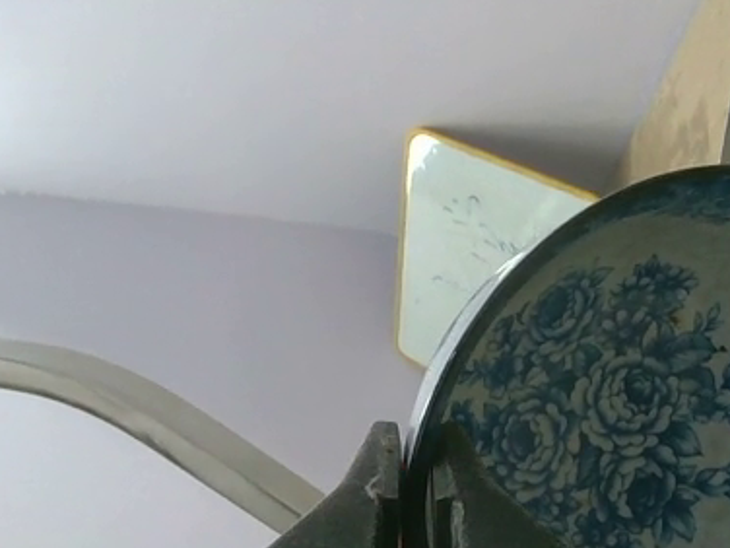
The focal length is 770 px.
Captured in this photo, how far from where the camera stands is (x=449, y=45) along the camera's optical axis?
0.603 metres

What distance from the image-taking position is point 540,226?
0.697m

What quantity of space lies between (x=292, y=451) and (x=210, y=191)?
0.315 metres

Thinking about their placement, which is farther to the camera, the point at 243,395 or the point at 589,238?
the point at 243,395

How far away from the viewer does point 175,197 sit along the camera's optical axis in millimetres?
934

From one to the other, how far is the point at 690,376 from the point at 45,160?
2.816 ft

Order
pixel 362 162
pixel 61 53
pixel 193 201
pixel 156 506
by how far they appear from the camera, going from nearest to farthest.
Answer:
pixel 61 53
pixel 362 162
pixel 156 506
pixel 193 201

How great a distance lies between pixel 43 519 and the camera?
852 mm

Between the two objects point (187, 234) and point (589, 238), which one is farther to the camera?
point (187, 234)

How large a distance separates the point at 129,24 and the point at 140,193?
31.9cm

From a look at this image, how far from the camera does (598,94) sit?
24.53 inches

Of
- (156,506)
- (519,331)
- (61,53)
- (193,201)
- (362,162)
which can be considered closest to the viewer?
(519,331)

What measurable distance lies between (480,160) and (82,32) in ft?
1.150

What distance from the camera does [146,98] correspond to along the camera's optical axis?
0.741 metres

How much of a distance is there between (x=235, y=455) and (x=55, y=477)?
2.415ft

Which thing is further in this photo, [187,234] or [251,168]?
[187,234]

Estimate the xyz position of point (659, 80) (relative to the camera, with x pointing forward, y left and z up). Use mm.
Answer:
(582, -225, 147)

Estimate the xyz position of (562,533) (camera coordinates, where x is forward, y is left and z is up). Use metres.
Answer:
(0.150, -0.041, -0.053)

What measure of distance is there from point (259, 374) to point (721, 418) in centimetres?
78.5

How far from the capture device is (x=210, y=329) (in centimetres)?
93.0

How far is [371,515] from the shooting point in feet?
0.305

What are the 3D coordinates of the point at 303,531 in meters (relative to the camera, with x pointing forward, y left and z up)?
(0.089, 0.007, -0.031)

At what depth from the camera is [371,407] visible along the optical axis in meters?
0.892
